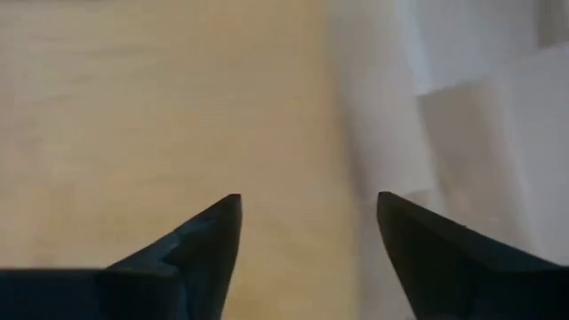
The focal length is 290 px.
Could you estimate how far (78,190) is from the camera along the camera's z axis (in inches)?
7.10

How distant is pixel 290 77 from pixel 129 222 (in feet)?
0.44

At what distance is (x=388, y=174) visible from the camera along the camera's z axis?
0.17 metres

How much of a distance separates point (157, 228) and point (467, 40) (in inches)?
8.40

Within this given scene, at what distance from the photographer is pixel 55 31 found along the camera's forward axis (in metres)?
0.17

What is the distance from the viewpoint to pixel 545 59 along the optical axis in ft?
0.52

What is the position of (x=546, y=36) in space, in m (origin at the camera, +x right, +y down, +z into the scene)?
(0.143, -0.068, 0.156)

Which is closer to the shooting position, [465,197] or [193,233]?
[193,233]

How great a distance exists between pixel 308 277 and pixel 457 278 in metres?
0.13

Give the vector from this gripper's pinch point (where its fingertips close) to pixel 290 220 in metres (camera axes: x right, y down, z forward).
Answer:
(-0.007, 0.018, 0.067)

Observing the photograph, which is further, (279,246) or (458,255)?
(279,246)

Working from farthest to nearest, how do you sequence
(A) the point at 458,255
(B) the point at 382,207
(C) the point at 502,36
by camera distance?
(C) the point at 502,36
(B) the point at 382,207
(A) the point at 458,255

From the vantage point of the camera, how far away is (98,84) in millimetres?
173

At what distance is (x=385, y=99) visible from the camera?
0.543 feet

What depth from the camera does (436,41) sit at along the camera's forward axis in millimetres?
160

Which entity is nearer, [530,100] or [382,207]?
[382,207]

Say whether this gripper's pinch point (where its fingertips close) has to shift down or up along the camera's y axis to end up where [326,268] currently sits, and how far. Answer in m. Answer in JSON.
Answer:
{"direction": "down", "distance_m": 0.048}

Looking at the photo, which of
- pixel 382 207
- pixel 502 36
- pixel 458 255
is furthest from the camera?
pixel 502 36

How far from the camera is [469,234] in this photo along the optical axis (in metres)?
0.07

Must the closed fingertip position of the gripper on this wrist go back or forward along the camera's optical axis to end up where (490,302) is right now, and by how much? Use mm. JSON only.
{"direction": "back", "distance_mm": 53}

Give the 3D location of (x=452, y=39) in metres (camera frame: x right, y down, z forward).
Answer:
(0.094, -0.068, 0.160)

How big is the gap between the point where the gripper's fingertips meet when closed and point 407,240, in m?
0.04

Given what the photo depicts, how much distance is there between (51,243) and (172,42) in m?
0.15

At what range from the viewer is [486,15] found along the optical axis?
0.16m

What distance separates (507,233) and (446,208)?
39mm

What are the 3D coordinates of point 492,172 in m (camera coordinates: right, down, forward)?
(0.120, 0.007, 0.164)

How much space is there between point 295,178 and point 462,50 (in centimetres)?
11.9
